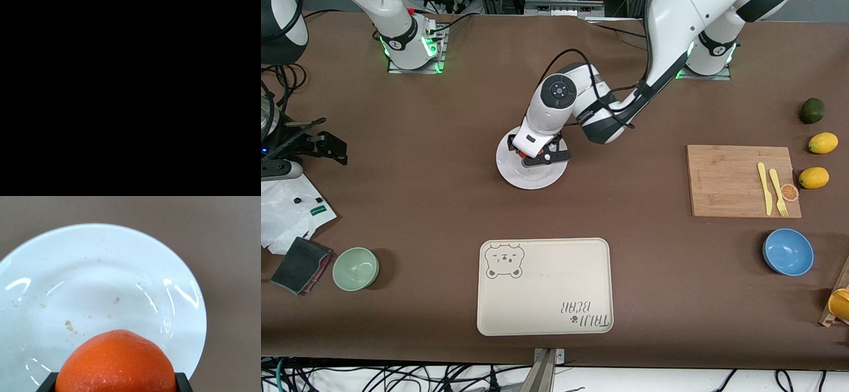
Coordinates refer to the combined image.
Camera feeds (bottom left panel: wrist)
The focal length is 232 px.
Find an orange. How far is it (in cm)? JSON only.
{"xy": [116, 383], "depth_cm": 11.3}
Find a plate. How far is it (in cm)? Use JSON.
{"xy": [89, 297], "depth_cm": 24.2}
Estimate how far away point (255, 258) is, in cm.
27.4
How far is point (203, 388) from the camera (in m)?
0.31
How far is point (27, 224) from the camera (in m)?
0.21
